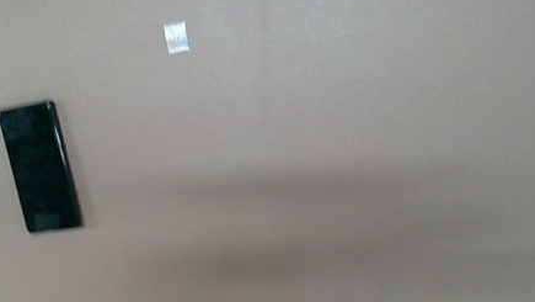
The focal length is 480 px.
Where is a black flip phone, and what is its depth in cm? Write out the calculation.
Position in the image: (30, 127)
Opposite edges: (25, 106), (55, 228)
Apparent size = √((55 - 25)² + (228 - 106)²) = 126 px
Actual size ≈ 15.1 cm
Depth = focal length · actual size / apparent size = 480 · 15.1 / 126 = 57.5 cm
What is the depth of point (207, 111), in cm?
54.2
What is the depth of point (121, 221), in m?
0.590
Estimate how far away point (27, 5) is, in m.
0.539
